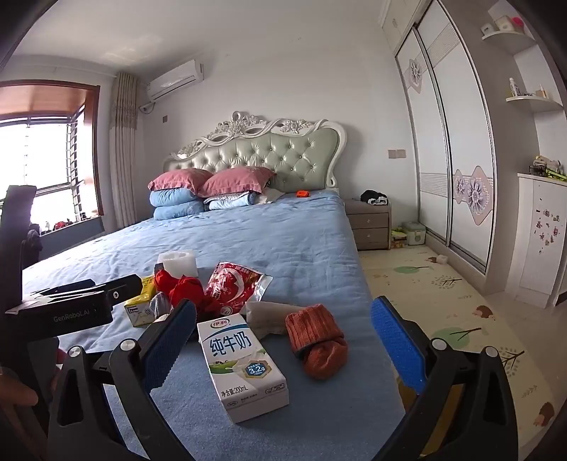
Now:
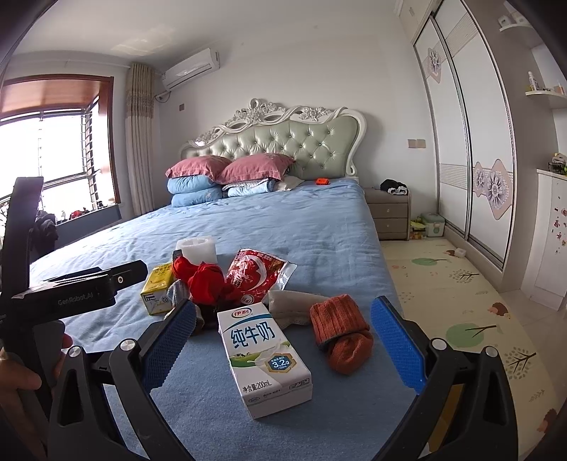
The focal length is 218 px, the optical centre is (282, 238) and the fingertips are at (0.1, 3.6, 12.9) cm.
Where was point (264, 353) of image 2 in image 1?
[241, 360]
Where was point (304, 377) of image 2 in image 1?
[279, 382]
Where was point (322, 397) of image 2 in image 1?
[299, 401]
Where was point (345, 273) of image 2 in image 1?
[322, 284]
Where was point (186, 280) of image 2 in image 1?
[167, 292]
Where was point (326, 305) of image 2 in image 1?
[301, 314]
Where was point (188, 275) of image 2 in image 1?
[169, 287]
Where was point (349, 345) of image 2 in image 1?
[324, 352]
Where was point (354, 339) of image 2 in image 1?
[328, 346]
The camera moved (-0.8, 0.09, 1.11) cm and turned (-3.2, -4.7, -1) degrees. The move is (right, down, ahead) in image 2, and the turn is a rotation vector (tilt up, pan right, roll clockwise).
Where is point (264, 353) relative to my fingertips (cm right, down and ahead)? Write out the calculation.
In image 1: (241, 360)
Lens distortion: too large to triangulate
Depth by eye ≈ 15.4 cm
Right of the camera ≈ -1.4 cm
Down from the camera ≈ 9.0 cm
From the fingertips = (right, down, depth) − fingertips = (-1.4, 9.0, 15.4) − (0.1, 3.6, 12.9) = (-1.5, 5.4, 2.5) cm
Between the fingers? no
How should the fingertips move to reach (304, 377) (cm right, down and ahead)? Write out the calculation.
In image 1: (279, 382)
Lens distortion: too large to triangulate
Depth by eye ≈ 12.7 cm
Right of the camera ≈ 1.5 cm
Down from the camera ≈ 9.5 cm
From the fingertips = (right, down, depth) − fingertips = (1.5, 9.5, 12.7) − (0.1, 3.6, 12.9) = (1.4, 5.9, -0.2) cm
Between the fingers? no
